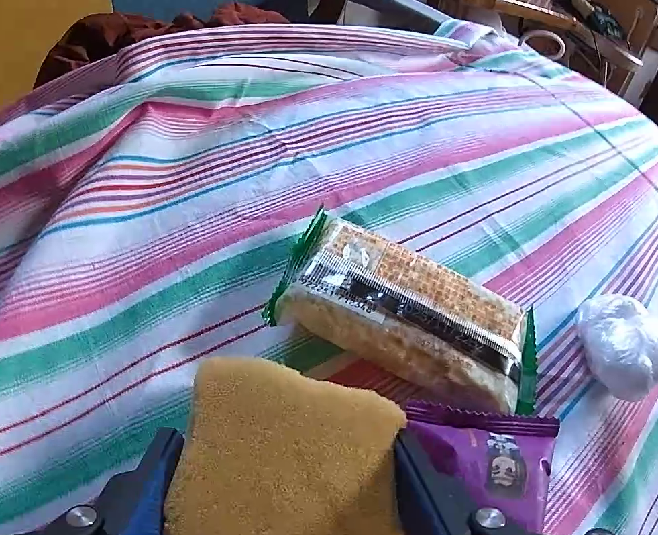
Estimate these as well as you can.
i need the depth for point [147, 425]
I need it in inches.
Close to 4.8 in.
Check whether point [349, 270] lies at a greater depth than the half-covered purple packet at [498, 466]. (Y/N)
Y
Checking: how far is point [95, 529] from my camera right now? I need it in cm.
That's 5.8 cm.
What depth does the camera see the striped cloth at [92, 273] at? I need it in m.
I'd estimate 0.152 m.
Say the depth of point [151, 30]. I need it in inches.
Depth: 14.6 in.
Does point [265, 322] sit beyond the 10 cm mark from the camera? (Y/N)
Y
